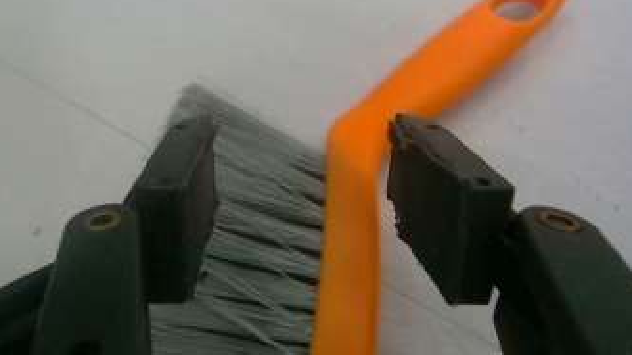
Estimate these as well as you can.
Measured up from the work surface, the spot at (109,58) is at 0.0 cm.
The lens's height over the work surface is 13.8 cm.
